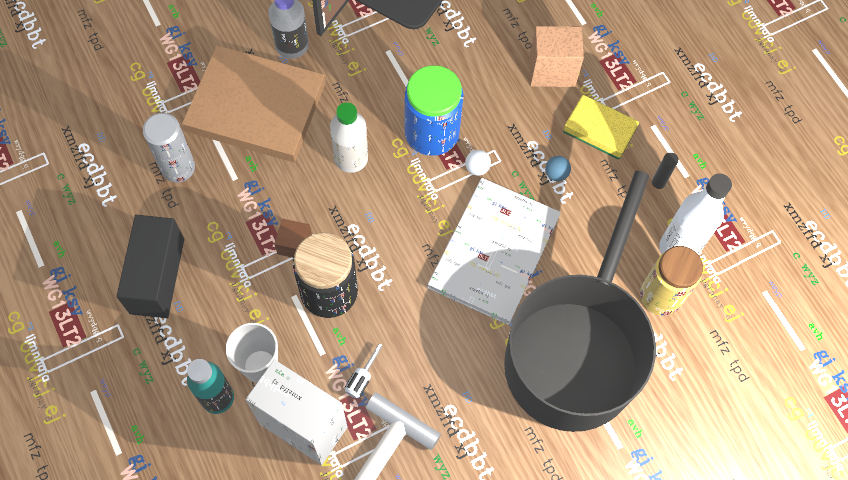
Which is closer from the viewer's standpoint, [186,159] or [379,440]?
[379,440]

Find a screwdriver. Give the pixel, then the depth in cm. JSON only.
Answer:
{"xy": [361, 377], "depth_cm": 151.5}

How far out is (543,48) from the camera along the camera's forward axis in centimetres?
165.2

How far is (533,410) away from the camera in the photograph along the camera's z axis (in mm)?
1486

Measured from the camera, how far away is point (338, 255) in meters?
1.464

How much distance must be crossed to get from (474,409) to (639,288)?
1.028 feet

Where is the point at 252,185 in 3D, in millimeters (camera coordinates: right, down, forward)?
(-267, -85, 1653)

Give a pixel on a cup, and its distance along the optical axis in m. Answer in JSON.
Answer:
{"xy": [252, 349], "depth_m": 1.537}

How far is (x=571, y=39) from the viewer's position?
1659mm

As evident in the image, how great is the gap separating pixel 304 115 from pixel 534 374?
0.539 m

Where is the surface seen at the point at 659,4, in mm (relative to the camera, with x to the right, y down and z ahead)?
(398, -398, 1794)

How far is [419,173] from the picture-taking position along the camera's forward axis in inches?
65.60

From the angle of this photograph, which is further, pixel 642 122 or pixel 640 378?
pixel 642 122

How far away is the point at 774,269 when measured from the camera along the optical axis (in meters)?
1.617

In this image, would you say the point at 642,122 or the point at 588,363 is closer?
the point at 588,363

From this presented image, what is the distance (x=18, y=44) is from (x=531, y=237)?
0.895 m

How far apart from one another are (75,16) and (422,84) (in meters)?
0.625

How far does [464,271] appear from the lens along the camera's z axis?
5.207 ft

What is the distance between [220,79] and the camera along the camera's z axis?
1691 millimetres
